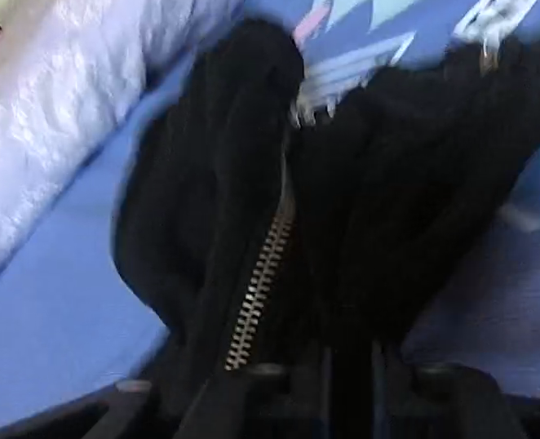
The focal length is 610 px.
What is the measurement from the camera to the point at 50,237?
18.91 inches

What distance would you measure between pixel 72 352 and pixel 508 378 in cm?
25.7

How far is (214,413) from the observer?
0.082 meters

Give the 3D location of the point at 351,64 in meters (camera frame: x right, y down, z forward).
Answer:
(0.043, -0.083, 0.317)

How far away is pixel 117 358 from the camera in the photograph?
290 millimetres

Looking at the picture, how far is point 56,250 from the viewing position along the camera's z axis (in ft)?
1.491

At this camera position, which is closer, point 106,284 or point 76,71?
point 106,284

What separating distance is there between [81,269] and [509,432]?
1.181ft

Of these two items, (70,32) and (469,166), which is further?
(70,32)

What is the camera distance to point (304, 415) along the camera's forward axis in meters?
0.090

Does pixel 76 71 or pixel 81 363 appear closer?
pixel 81 363

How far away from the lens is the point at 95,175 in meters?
0.499

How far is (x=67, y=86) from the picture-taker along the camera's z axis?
516mm

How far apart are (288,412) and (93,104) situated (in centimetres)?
48.6

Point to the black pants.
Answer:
[362, 180]

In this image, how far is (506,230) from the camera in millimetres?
167

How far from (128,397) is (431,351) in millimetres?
99

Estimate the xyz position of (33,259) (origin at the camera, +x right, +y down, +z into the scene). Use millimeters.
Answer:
(-200, 33, 484)
